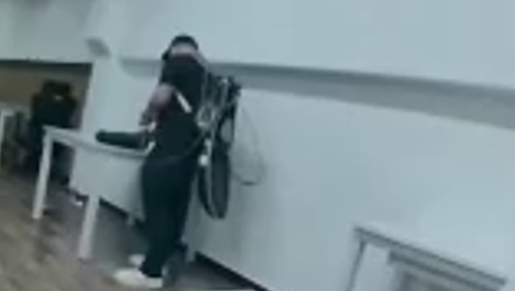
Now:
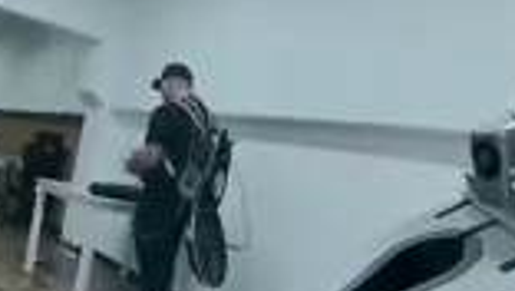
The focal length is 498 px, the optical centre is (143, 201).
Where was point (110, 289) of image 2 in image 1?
[117, 237]
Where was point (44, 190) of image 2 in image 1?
[52, 139]
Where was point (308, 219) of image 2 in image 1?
[314, 163]
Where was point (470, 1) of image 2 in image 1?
out of view
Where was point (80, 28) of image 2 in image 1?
out of view
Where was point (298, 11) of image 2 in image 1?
out of view
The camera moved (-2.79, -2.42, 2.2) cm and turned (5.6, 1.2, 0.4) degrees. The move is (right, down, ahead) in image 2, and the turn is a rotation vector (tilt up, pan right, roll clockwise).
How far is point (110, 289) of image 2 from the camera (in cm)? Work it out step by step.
Same point in image 1: (117, 237)
Lens distortion: small
Without the rotation = (117, 237) rotated by (-5.6, -1.2, -0.4) degrees = (107, 287)
Shift in x = 107 − 110 = -3 px, too small to triangulate
Depth ≈ 372.9 cm
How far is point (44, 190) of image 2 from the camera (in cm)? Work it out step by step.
Same point in image 1: (52, 139)
Lens distortion: small
Without the rotation = (52, 139) rotated by (-5.6, -1.2, -0.4) degrees = (42, 189)
Shift in x = 42 − 44 = -2 px, too small to triangulate
Depth ≈ 368.2 cm
